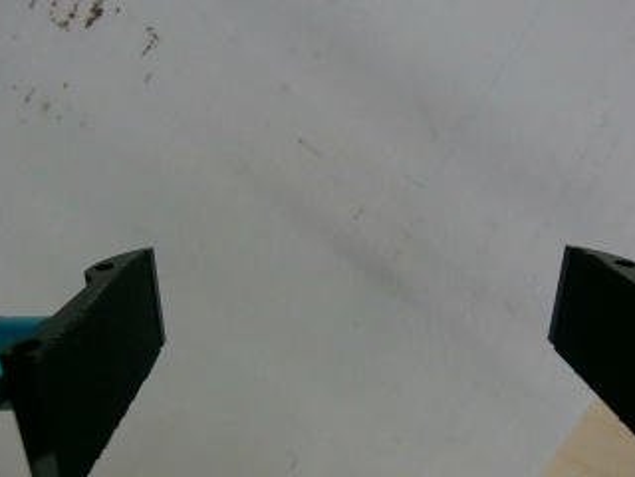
### Compute the depth of the spot at pixel [221, 201] in camera coordinates. A rough figure will do.
Roughly 216 millimeters.

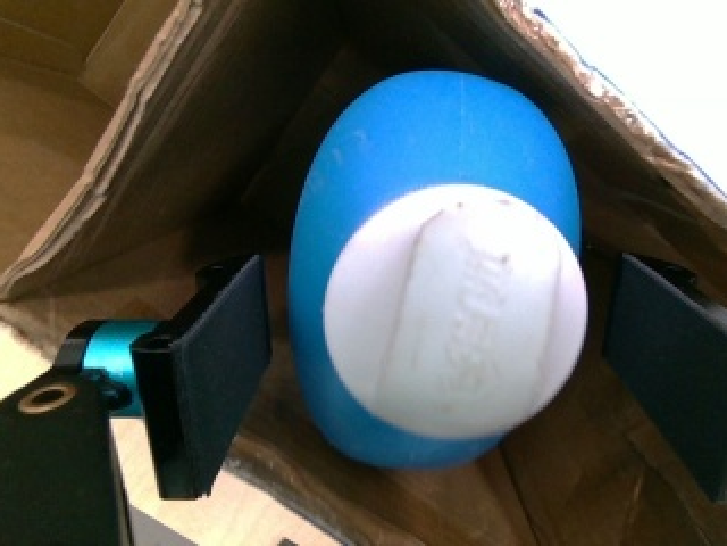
### Compute the depth of the spot at pixel [539, 37] in camera coordinates. A rough figure will do.
Roughly 78 millimeters.

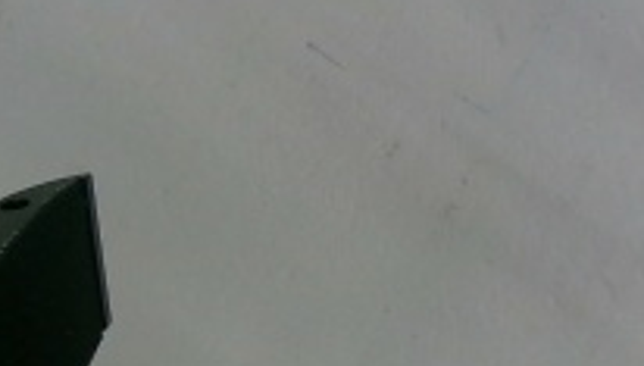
### Compute the depth of the spot at pixel [395, 208] in camera coordinates. A rough figure will do.
Roughly 231 millimeters.

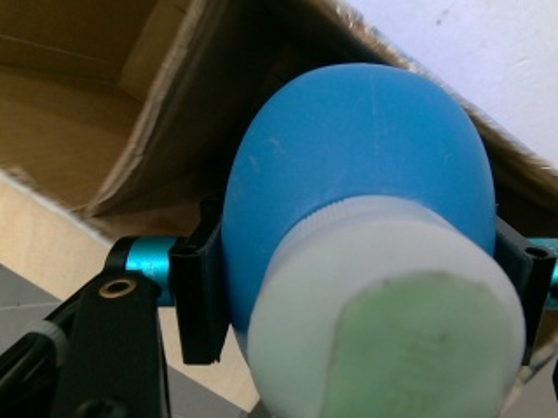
### Compute the depth of the spot at pixel [40, 183] in camera coordinates. A rough figure will do.
Roughly 132 millimeters.

